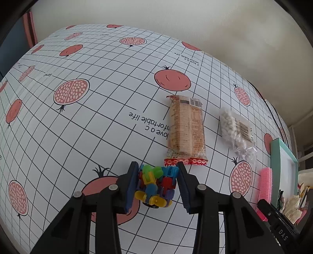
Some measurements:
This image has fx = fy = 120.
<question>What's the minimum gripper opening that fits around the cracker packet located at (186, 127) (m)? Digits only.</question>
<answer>0.045</answer>
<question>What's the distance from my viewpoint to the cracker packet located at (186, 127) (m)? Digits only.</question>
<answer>0.141</answer>
